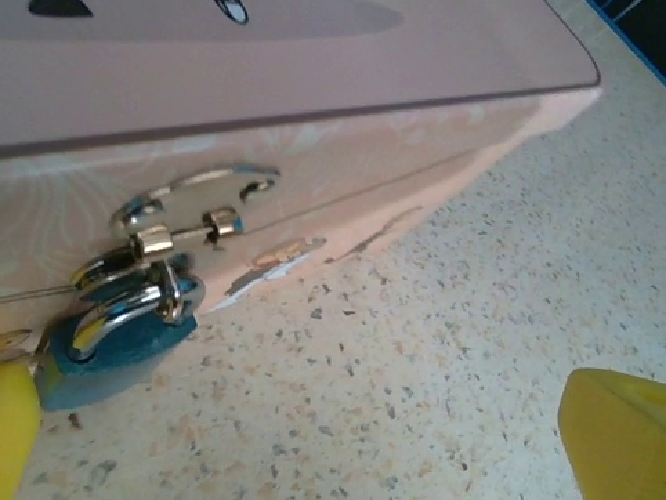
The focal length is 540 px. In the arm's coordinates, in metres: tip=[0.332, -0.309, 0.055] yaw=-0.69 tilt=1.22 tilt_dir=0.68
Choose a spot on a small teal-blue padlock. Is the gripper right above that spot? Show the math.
Small teal-blue padlock: pixel (84, 358)
Where the gripper would land: (203, 452)
Offset right in the image ~ -0.034 m
Offset up in the image ~ 0.004 m
Image right, in the arm's axes = (cos(yaw), sin(yaw)) = (cos(-0.69), sin(-0.69)) = (0.771, -0.637)
Image up, in the arm's axes = (-sin(yaw), cos(yaw)) = (0.637, 0.771)
Move = offset right * image right + offset up * image up = -0.034 * (0.771, -0.637) + 0.004 * (0.637, 0.771) = (-0.024, 0.025) m
Goal = tip + move = (0.332, -0.309) + (-0.024, 0.025) = (0.308, -0.284) m
Distance to move = sqrt((-0.024)**2 + 0.025**2) = 0.035 m
Lined up (within 0.02 m)? 0.035 >= 0.02, so no
